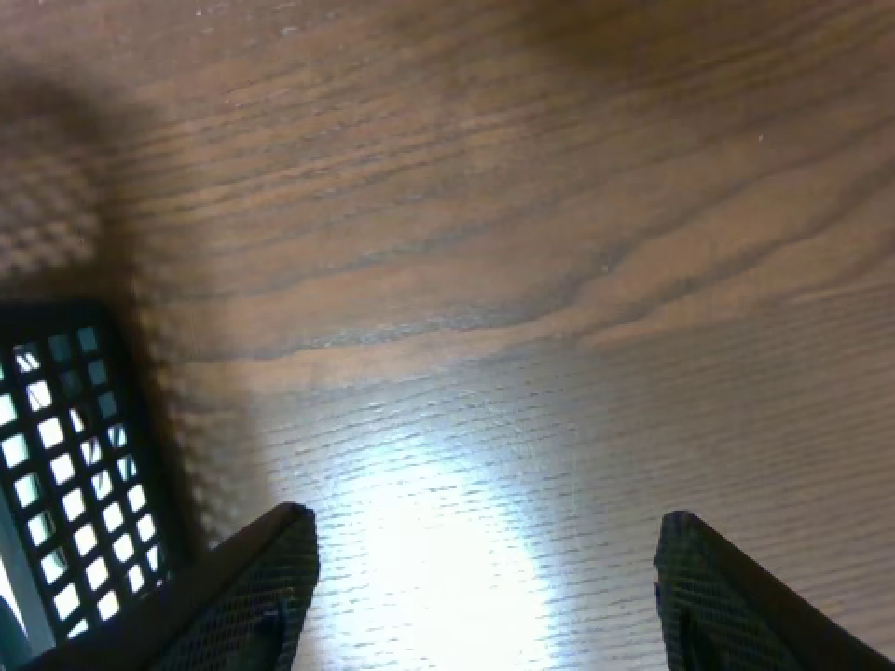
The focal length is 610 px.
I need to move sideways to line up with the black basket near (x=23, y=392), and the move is 5.4 inches left.
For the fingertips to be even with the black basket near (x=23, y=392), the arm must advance 3.2 inches.
